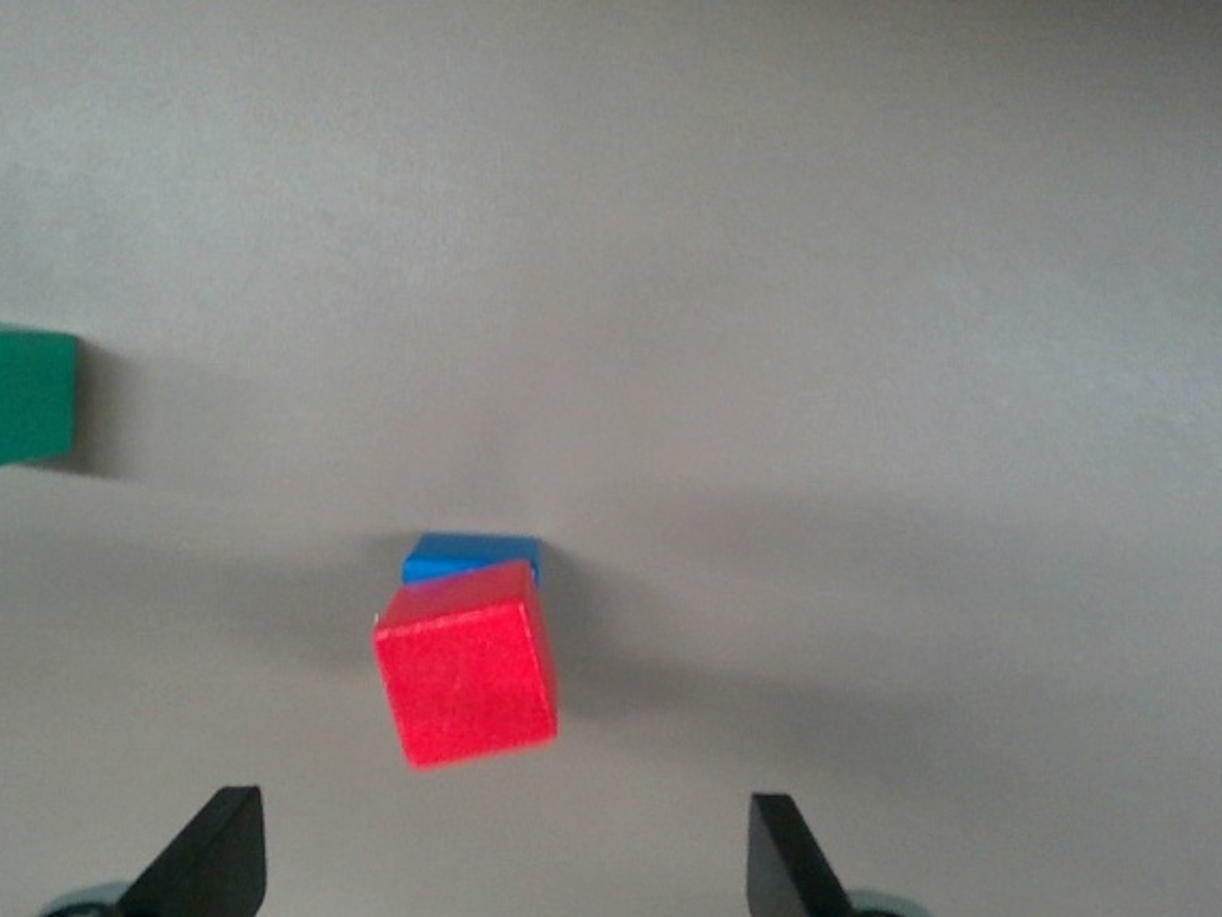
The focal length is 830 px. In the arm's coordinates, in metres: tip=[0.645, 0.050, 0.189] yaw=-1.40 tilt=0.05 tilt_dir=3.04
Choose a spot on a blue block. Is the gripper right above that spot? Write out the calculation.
Blue block: pixel (443, 552)
Spot straight below the gripper: (536, 650)
Gap right in the image ~ -0.037 m
Gap up in the image ~ 0.020 m
Image right, in the arm's axes = (cos(yaw), sin(yaw)) = (cos(-1.40), sin(-1.40)) = (0.170, -0.985)
Image up, in the arm's axes = (-sin(yaw), cos(yaw)) = (0.985, 0.170)
Move = gap right * image right + gap up * image up = -0.037 * (0.170, -0.985) + 0.020 * (0.985, 0.170) = (0.013, 0.040) m
New position = tip + move = (0.645, 0.050) + (0.013, 0.040) = (0.658, 0.090) m
Distance to move = sqrt(0.013**2 + 0.040**2) = 0.042 m
Lined up (within 0.02 m)? 0.042 >= 0.02, so no
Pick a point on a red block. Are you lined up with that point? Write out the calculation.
Red block: pixel (462, 646)
Spot straight below the gripper: (536, 650)
Gap right in the image ~ -0.023 m
Gap up in the image ~ 0.002 m
Image right, in the arm's axes = (cos(yaw), sin(yaw)) = (cos(-1.40), sin(-1.40)) = (0.170, -0.985)
Image up, in the arm's axes = (-sin(yaw), cos(yaw)) = (0.985, 0.170)
Move = gap right * image right + gap up * image up = -0.023 * (0.170, -0.985) + 0.002 * (0.985, 0.170) = (-0.002, 0.023) m
New position = tip + move = (0.645, 0.050) + (-0.002, 0.023) = (0.643, 0.073) m
Distance to move = sqrt((-0.002)**2 + 0.023**2) = 0.023 m
Lined up (within 0.02 m)? 0.023 >= 0.02, so no
